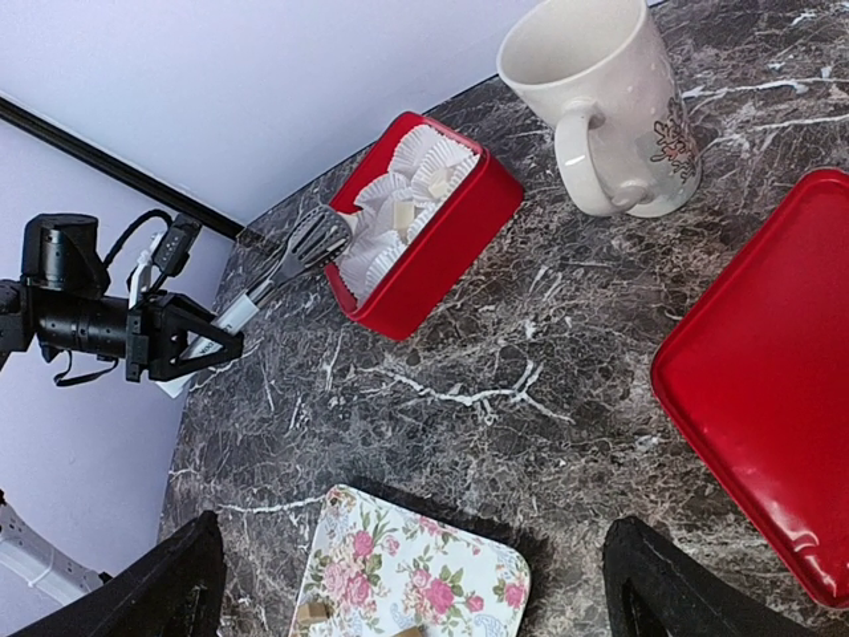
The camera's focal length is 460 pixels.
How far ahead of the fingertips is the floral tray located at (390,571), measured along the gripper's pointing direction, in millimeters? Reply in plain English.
In the pointing direction, the distance still to close between the jaws and the floral tray is 138 millimeters.

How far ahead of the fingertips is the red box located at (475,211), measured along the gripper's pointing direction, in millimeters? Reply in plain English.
In the pointing direction, the distance still to close between the jaws and the red box located at (475,211) is 296 millimeters.

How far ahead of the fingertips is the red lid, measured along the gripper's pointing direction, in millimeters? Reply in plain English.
In the pointing direction, the distance still to close between the jaws and the red lid is 103 millimeters.

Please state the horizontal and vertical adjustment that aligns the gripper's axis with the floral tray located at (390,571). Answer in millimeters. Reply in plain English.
To line the gripper up with the floral tray located at (390,571) in its own frame, it should move 18 millimeters left and 224 millimeters down.

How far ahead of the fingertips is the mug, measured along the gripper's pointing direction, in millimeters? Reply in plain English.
In the pointing direction, the distance still to close between the jaws and the mug is 221 millimeters.

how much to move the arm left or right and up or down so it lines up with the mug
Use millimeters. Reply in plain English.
The sideways and vertical offset from the gripper's axis to the mug is 103 millimeters right and 145 millimeters up.

